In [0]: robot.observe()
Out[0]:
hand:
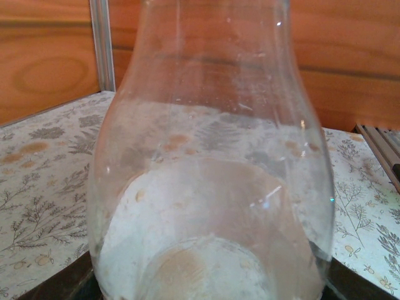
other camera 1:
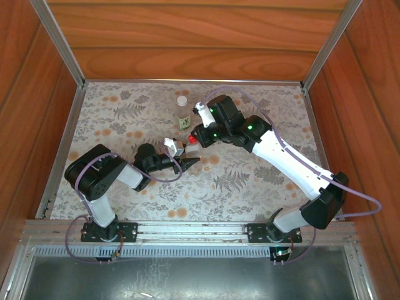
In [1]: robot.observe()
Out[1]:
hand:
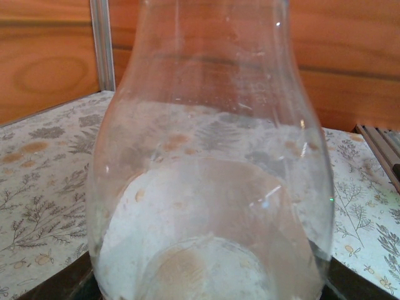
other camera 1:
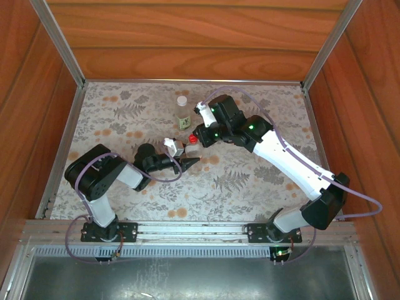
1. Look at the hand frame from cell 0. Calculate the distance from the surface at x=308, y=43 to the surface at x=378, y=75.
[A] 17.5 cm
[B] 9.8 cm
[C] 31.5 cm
[A]
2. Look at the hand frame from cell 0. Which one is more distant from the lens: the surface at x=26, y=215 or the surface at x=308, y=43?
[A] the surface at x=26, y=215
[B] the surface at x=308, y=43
[B]
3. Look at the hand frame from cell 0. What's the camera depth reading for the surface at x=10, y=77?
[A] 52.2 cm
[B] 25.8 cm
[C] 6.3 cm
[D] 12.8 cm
[A]
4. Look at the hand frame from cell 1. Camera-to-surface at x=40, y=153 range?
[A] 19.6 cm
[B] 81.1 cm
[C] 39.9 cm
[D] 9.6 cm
[C]
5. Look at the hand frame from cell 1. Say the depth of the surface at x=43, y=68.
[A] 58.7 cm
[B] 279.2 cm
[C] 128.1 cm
[A]
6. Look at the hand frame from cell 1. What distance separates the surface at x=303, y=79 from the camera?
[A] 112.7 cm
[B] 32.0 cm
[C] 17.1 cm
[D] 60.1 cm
[D]
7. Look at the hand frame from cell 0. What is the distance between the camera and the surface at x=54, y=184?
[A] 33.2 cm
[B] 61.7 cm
[A]
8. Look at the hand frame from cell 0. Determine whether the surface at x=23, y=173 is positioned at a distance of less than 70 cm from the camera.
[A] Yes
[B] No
[A]
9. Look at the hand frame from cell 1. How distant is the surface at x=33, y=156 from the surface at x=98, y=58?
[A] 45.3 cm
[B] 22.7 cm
[A]
